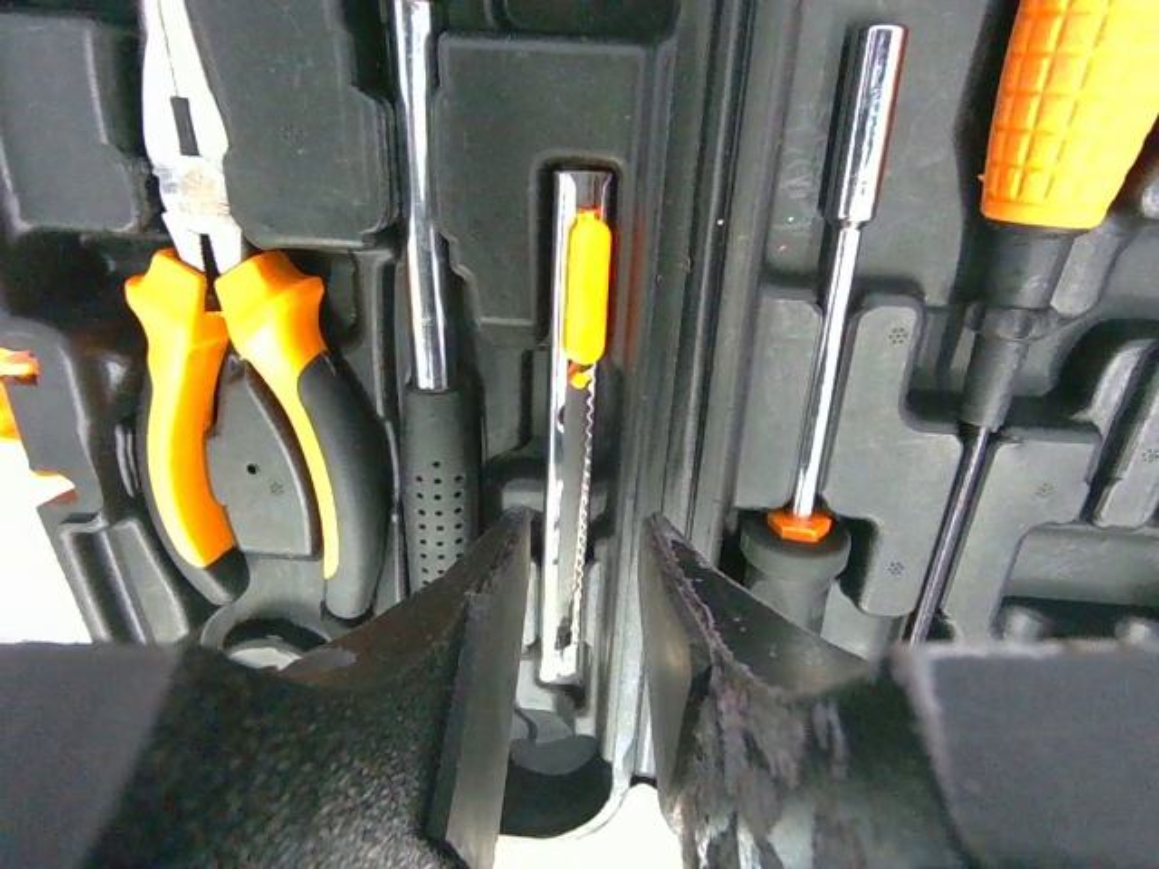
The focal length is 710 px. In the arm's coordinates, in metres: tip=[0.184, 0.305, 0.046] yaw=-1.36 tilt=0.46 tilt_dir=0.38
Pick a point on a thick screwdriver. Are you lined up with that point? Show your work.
Thick screwdriver: pixel (1076, 107)
Spot straight below the gripper: (589, 494)
Error right in the picture: about 0.085 m
Error up in the picture: about 0.080 m
Picture right, in the arm's axes = (cos(yaw), sin(yaw)) = (cos(-1.36), sin(-1.36)) = (0.209, -0.978)
Picture up, in the arm's axes = (-sin(yaw), cos(yaw)) = (0.978, 0.209)
Move = error right * picture right + error up * picture up = 0.085 * (0.209, -0.978) + 0.080 * (0.978, 0.209) = (0.096, -0.066) m
Goal = tip + move = (0.184, 0.305) + (0.096, -0.066) = (0.280, 0.239) m
Length of the move = sqrt(0.096^2 + (-0.066)^2) = 0.116 m
Lined up (within 0.02 m)? 0.116 >= 0.02, so no
